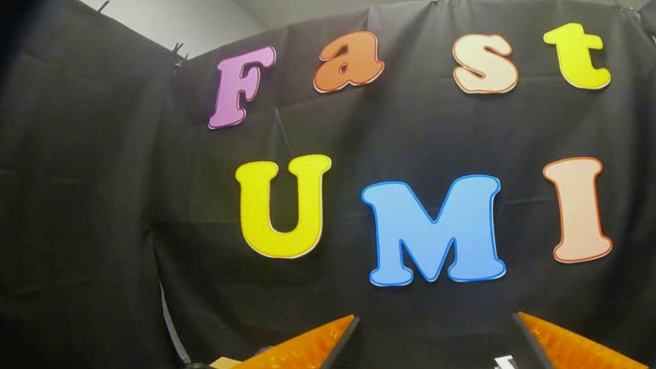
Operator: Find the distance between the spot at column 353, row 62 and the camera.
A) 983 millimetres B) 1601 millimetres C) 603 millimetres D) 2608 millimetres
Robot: A)
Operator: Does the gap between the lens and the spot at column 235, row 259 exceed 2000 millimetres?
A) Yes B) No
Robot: B)
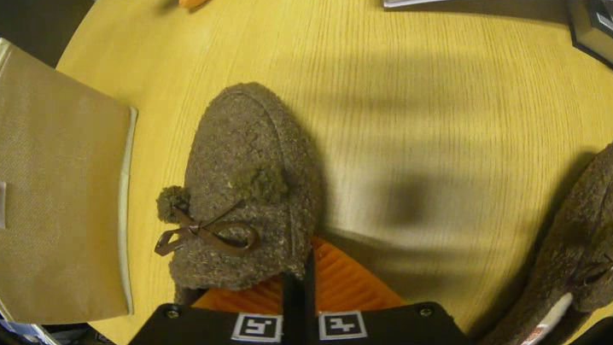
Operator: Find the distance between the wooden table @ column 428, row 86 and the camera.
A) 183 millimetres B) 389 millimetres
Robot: A)
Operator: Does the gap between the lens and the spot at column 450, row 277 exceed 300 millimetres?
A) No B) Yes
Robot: A)
